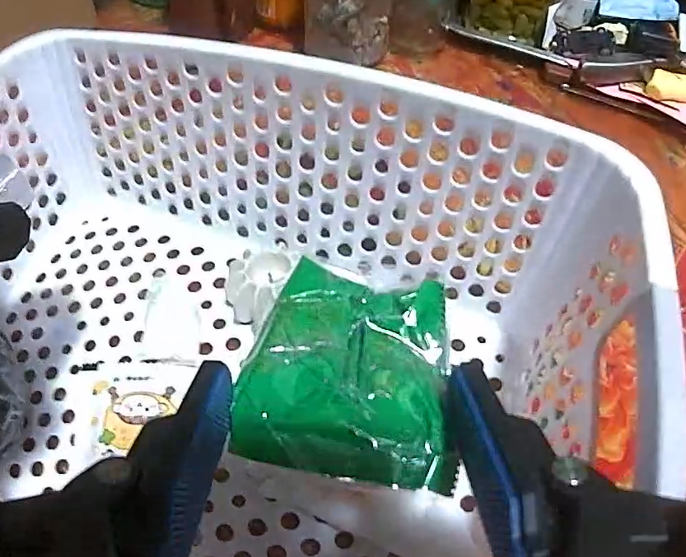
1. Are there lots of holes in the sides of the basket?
Yes, the sides of the basket are full of holes.
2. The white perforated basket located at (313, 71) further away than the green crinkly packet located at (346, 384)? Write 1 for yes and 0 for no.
1
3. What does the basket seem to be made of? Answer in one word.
Plastic
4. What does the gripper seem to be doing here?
Picking up or placing a packet
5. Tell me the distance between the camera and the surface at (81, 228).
28.1 cm.
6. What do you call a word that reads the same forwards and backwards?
A palindrome
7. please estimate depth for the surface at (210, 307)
25.4 cm.
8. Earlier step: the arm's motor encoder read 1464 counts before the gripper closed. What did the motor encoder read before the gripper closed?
The motor encoder read 1464 counts.
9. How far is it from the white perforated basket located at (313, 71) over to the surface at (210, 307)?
12.9 cm.
